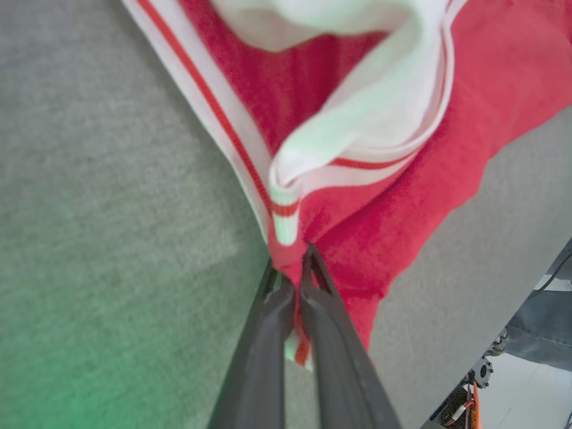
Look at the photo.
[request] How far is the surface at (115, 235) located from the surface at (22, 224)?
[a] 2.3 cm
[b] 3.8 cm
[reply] [a]
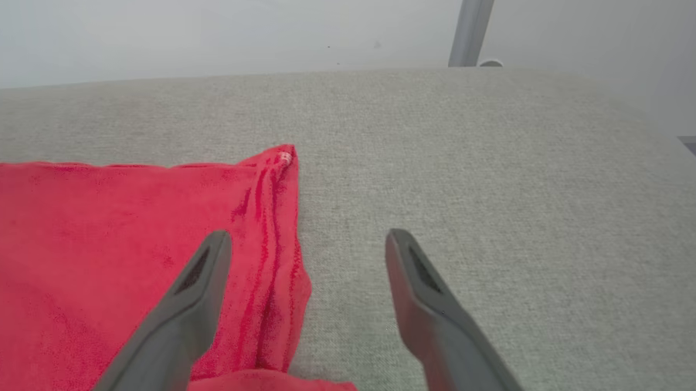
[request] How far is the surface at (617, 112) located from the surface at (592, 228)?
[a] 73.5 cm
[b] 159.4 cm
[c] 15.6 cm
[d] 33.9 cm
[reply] [c]
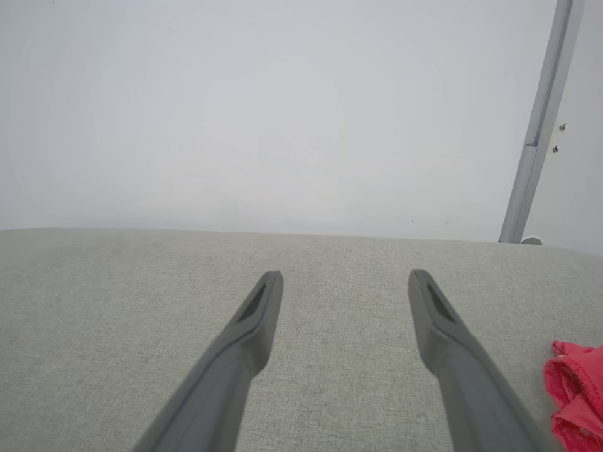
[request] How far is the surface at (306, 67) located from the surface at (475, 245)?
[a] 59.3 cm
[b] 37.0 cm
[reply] [b]
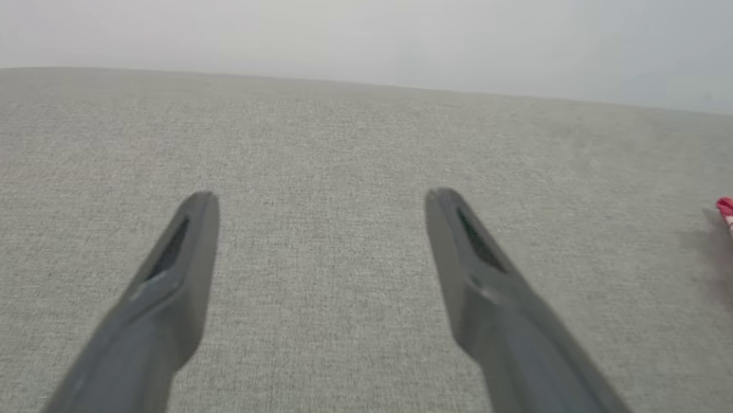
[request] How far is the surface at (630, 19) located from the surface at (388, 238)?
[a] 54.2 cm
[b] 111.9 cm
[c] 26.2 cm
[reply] [a]
